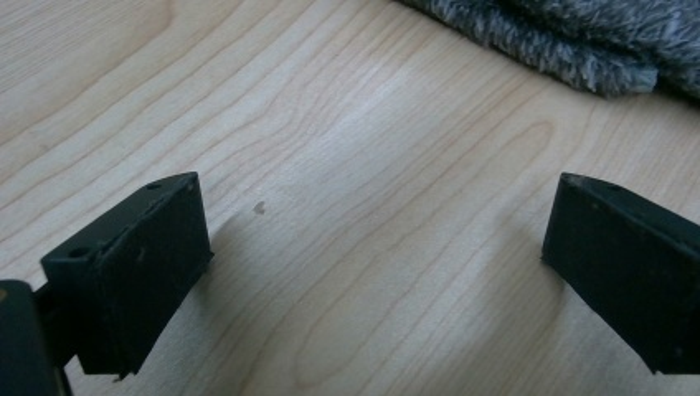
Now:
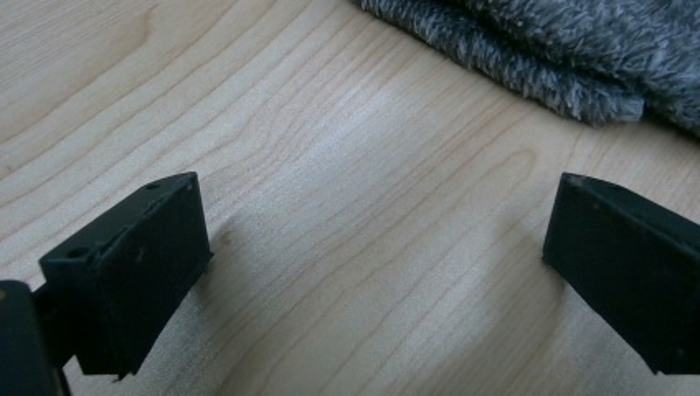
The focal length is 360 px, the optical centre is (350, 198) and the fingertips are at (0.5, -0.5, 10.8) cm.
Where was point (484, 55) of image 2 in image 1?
[501, 31]
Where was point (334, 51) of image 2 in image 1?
[354, 32]
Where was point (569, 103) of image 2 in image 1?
[585, 75]
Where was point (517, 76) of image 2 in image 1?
[534, 51]
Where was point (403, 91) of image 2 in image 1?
[423, 68]
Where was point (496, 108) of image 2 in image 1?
[513, 82]
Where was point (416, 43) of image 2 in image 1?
[434, 23]
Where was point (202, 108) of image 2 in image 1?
[229, 86]
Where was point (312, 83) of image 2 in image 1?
[336, 61]
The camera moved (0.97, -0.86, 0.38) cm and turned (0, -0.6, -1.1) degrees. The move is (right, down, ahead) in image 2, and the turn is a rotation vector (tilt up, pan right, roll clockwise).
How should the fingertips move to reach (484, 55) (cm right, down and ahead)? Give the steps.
Same point in image 1: (501, 31)
Lens distortion: small
Corrected for the turn = (501, 31) rotated by (0, 0.6, 1.1) degrees = (509, 33)
Disparity in x = 509 - 484 = 25 px
Pixels from centre = 509 - 350 = 159 px
Depth = (focal length * move right - pixels from centre * move ahead) / disparity = (360 * 0.97 - 159 * 0.38) / 25 = (349.2 - 60.42) / 25 = 288.78 / 25 = 11.6 cm
Right of the camera = (x - centre x) * depth / focal length = (484 - 350) * 11.6 / 360 = 4.3 cm
Down from the camera = (y - centre y) * depth / focal length = (55 - 198) * 11.6 / 360 = -4.6 cm
From the fingertips = (right, down, depth) - fingertips = (4.3, -4.6, 11.6) - (0.5, -0.5, 10.8) = (3.8, -4.1, 0.8) cm
Between the fingers? no
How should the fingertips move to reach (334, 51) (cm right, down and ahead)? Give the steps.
Same point in image 1: (354, 32)
Lens distortion: small
Corrected for the turn = (354, 32) rotated by (0, 0.6, 1.1) degrees = (361, 32)
Disparity in x = 361 - 334 = 27 px
Pixels from centre = 361 - 350 = 11 px
Depth = (focal length * move right - pixels from centre * move ahead) / disparity = (360 * 0.97 - 11 * 0.38) / 27 = (349.2 - 4.18) / 27 = 345.02 / 27 = 12.8 cm
Right of the camera = (x - centre x) * depth / focal length = (334 - 350) * 12.8 / 360 = -0.6 cm
Down from the camera = (y - centre y) * depth / focal length = (51 - 198) * 12.8 / 360 = -5.2 cm
From the fingertips = (right, down, depth) - fingertips = (-0.6, -5.2, 12.8) - (0.5, -0.5, 10.8) = (-1.1, -4.7, 2.0) cm
Between the fingers? no
